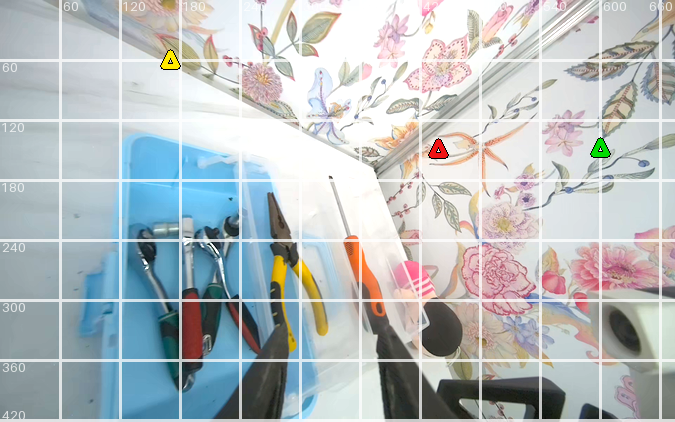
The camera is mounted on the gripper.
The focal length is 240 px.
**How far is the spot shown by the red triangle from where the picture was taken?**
Roughly 0.713m

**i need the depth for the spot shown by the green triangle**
Roughly 0.472m

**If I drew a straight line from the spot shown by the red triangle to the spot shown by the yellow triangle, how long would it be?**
Roughly 0.677m

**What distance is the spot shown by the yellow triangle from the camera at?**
Roughly 0.421m

